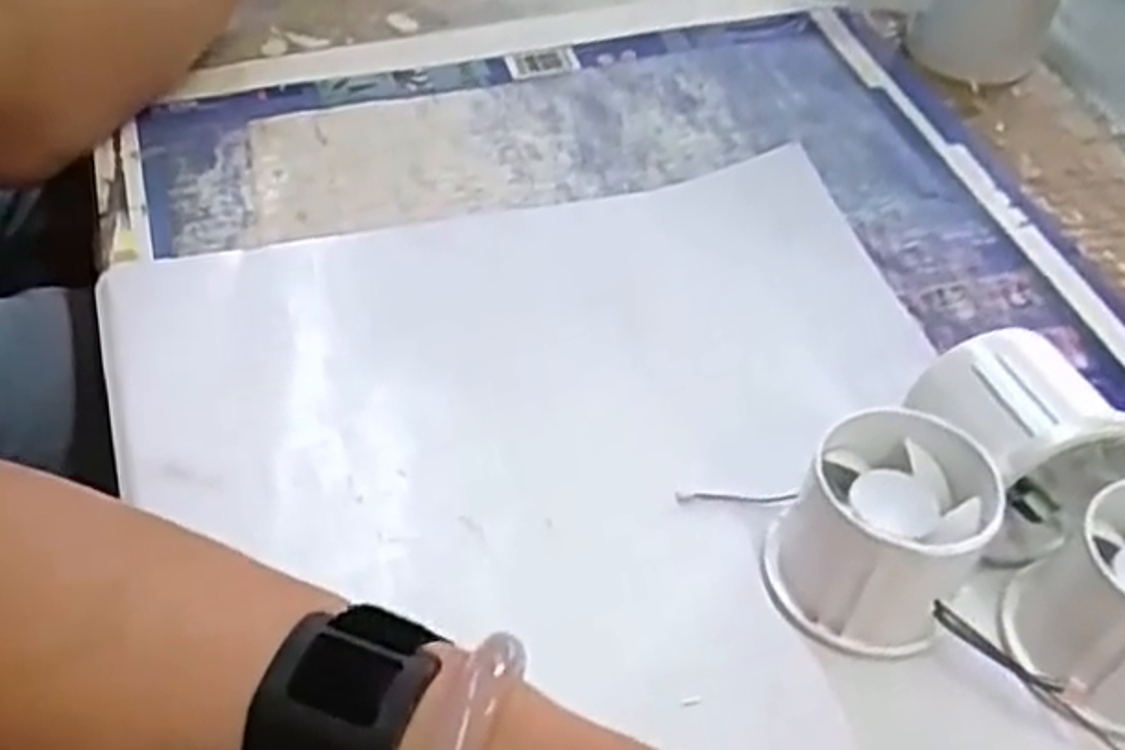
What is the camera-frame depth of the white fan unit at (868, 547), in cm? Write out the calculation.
Edge pixels: (947, 424), (816, 639)
True span across the line of sight ~ 7.5 cm
Span in the image = sqrt((947 - 816)**2 + (639 - 424)**2) = 252 px
Focal length ~ 1180 px
Depth = focal length * true span / span in the image = 1180 * 7.5 / 252 = 35.1 cm
